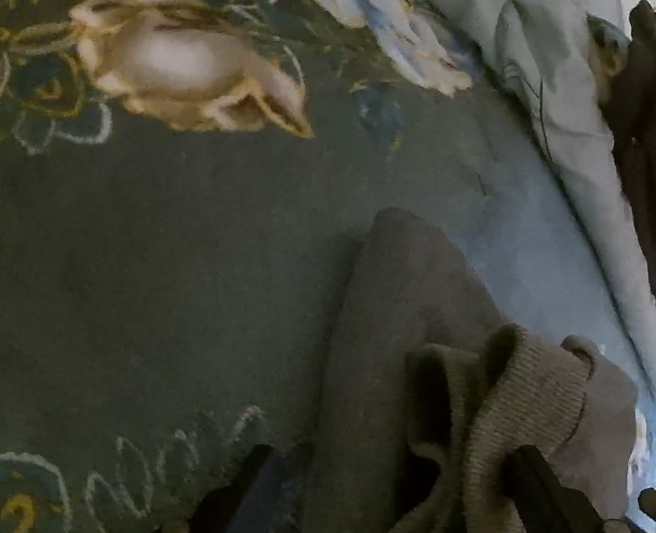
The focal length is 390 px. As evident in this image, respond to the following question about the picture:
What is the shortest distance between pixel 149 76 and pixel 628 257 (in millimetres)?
458

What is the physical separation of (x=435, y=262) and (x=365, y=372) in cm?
5.5

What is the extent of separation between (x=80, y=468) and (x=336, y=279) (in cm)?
11.7

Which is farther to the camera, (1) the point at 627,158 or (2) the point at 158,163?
(1) the point at 627,158

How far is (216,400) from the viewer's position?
0.118 metres

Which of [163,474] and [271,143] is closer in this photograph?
[163,474]

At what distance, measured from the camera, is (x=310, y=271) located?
0.506ft

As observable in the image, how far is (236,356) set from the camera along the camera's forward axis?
0.127m

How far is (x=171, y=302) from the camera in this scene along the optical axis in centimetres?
12.0

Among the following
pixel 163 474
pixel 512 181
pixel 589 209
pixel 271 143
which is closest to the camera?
pixel 163 474

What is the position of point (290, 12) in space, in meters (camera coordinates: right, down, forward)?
(-0.027, -0.148, 0.194)

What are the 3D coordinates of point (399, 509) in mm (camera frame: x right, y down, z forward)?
(22, 82, 115)

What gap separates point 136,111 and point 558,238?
333mm

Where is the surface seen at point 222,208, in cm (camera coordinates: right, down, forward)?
(-3.9, -2.2, 14.0)

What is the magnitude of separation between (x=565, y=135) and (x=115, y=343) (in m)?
0.380

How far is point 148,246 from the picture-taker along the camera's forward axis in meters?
0.121

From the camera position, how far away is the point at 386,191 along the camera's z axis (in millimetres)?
194

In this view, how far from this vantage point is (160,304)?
0.117 meters

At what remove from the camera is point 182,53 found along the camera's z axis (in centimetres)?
14.7

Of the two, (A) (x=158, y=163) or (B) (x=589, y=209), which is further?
(B) (x=589, y=209)

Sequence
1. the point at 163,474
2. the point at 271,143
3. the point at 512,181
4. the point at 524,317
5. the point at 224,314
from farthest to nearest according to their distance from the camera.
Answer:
the point at 512,181, the point at 524,317, the point at 271,143, the point at 224,314, the point at 163,474

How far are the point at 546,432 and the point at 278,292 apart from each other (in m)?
0.104

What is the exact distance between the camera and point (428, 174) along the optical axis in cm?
21.9
